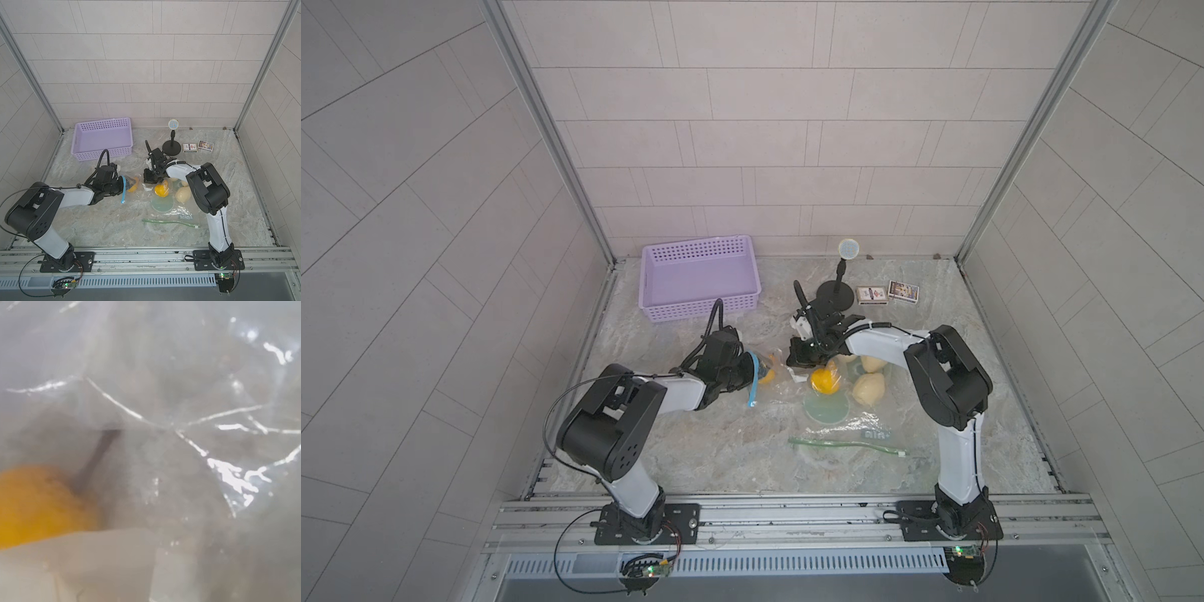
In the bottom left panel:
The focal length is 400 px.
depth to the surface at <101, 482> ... 119 millimeters
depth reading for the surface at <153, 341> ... 100 millimeters
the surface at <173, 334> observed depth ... 96 millimeters
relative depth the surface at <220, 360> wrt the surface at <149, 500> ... -20 millimeters
